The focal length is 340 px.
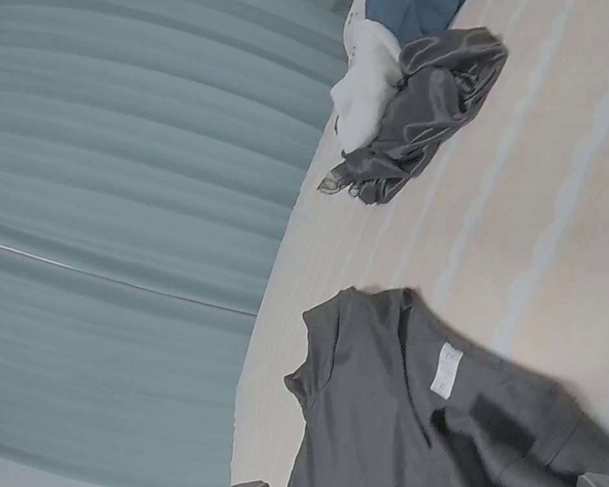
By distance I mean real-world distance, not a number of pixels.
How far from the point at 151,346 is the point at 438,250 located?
1950 millimetres

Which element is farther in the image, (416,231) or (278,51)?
(278,51)

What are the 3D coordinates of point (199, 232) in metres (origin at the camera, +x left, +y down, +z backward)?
(0.519, -0.062, -1.722)

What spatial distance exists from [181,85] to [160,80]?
0.096m

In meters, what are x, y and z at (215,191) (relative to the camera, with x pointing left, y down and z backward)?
(0.427, -0.250, -1.680)

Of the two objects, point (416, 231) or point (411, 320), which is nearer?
point (411, 320)

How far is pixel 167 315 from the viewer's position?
5.943 ft

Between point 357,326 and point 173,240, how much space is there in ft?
5.127

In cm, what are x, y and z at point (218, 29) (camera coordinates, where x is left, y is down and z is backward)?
(43.3, -96.6, -149.5)

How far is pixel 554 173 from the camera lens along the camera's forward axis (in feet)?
0.519

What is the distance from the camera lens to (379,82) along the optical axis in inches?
14.93

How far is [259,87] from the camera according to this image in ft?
5.200

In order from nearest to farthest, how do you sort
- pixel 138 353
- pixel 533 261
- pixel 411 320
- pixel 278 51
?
pixel 533 261 → pixel 411 320 → pixel 278 51 → pixel 138 353

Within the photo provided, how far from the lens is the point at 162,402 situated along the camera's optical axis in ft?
6.407

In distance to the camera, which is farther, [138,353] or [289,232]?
[138,353]

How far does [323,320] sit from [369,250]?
0.388 feet

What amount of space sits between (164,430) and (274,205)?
5.207 feet

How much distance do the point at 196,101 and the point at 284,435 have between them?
4.882ft

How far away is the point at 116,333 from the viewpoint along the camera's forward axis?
5.936ft

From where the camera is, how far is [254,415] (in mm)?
916

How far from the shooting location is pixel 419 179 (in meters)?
0.333

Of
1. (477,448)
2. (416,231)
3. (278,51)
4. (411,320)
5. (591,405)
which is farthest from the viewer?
(278,51)

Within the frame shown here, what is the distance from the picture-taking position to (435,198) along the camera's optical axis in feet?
0.939
